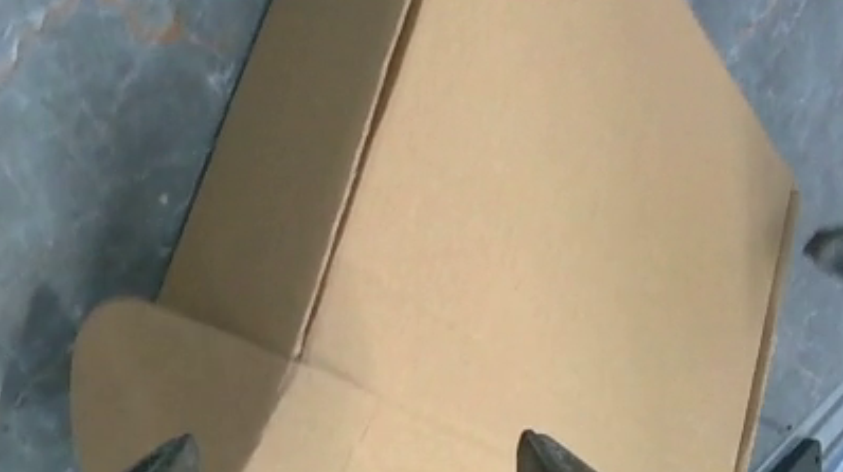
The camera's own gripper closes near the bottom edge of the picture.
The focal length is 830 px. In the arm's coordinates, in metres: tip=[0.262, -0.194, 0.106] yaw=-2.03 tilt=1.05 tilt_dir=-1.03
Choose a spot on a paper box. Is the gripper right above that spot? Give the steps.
Paper box: pixel (492, 214)
Spot straight below the gripper: (186, 420)
Error right in the image: about 0.086 m
Error up in the image: about 0.050 m
Image right, in the arm's axes = (cos(yaw), sin(yaw)) = (cos(-2.03), sin(-2.03)) = (-0.443, -0.896)
Image up, in the arm's axes = (-sin(yaw), cos(yaw)) = (0.896, -0.443)
Move = error right * image right + error up * image up = 0.086 * (-0.443, -0.896) + 0.050 * (0.896, -0.443) = (0.007, -0.099) m
Goal = tip + move = (0.262, -0.194) + (0.007, -0.099) = (0.269, -0.293) m
Distance to move = sqrt(0.007^2 + (-0.099)^2) = 0.099 m
Lined up (within 0.02 m)? 0.099 >= 0.02, so no
